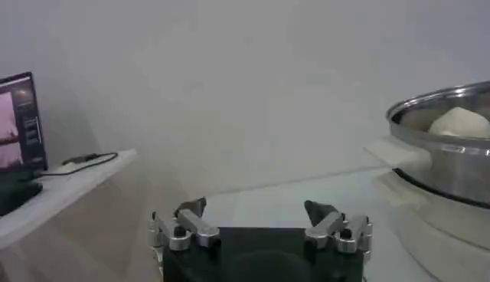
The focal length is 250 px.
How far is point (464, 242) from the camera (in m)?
0.29
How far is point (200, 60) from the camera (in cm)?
66.4
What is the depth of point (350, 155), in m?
0.68
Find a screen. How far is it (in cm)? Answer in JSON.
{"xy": [19, 138], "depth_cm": 65.2}
